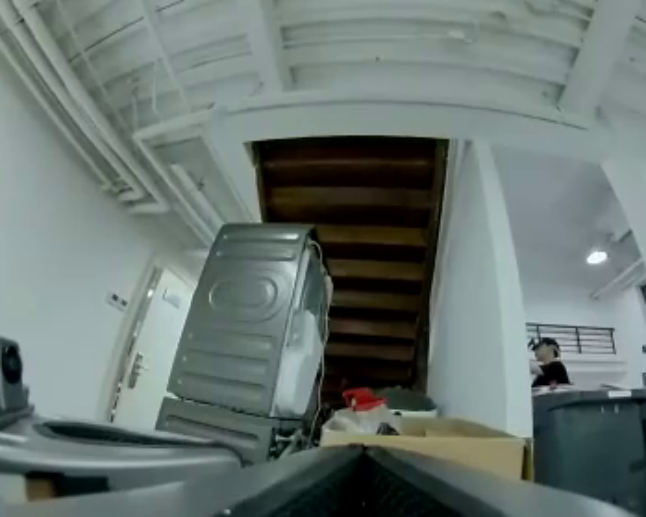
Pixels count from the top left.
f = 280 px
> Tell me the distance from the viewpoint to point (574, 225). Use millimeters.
3665mm
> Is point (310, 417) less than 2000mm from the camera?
Yes
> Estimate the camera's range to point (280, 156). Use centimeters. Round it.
190cm
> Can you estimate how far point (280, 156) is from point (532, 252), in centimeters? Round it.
491cm
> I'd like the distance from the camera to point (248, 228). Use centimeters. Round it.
134cm
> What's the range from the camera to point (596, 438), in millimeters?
579mm
